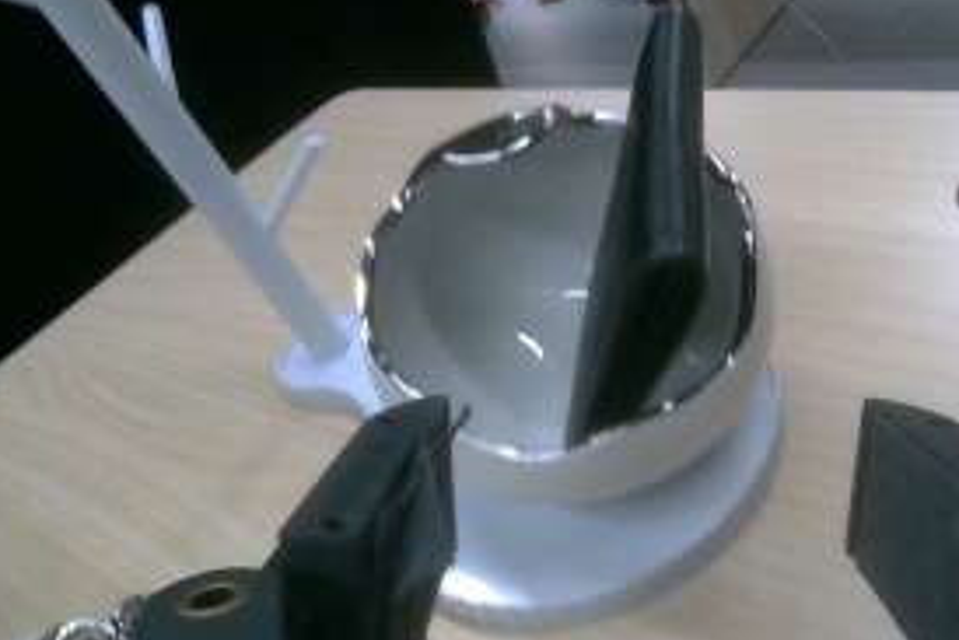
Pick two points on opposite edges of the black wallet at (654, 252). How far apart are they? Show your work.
True size ≈ 11.2 cm
Edges: (621, 420), (699, 26)
Size in pixels = √((699 - 621)² + (420 - 26)²) = 402 px
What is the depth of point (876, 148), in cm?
38.6
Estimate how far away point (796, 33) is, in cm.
186.6
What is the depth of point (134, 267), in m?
0.548
